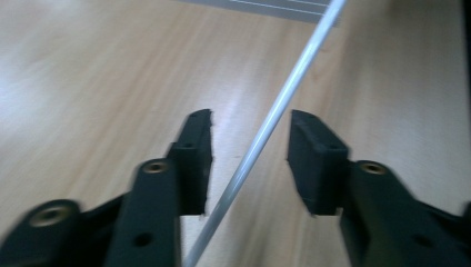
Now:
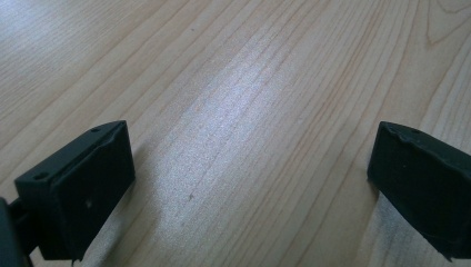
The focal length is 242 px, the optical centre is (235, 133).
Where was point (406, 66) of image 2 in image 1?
[302, 99]
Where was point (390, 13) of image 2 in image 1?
[287, 63]
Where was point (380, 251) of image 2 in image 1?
[303, 230]
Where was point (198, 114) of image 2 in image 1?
hidden
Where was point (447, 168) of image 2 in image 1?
on the gripper
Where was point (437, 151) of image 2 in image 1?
on the gripper
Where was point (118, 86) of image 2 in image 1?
[112, 166]
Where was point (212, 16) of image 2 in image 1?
[165, 97]
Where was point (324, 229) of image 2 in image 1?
[266, 226]
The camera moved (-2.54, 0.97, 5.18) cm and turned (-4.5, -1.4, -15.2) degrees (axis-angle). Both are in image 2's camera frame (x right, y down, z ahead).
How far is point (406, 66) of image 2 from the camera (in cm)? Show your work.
Same point in image 1: (302, 99)
Lens distortion: small
Corrected for the turn = (302, 99) rotated by (4.5, 1.4, 15.2) degrees = (318, 99)
Parallax in x = 318 - 406 = -88 px
Pixels from centre = 318 - 235 = 83 px
Depth = (focal length · move right - pixels from centre · move ahead) / parallax = (242 · (-2.54) - 83 · 5.18) / (-88) = (-614.68 - 429.94) / (-88) = -1044.62 / (-88) = 11.9 cm
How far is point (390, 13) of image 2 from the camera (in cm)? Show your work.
Same point in image 1: (287, 63)
Lens distortion: small
Corrected for the turn = (287, 63) rotated by (4.5, 1.4, 15.2) degrees = (314, 59)
Parallax in x = 314 - 390 = -76 px
Pixels from centre = 314 - 235 = 79 px
Depth = (focal length · move right - pixels from centre · move ahead) / parallax = (242 · (-2.54) - 79 · 5.18) / (-76) = (-614.68 - 409.22) / (-76) = -1023.9 / (-76) = 13.5 cm
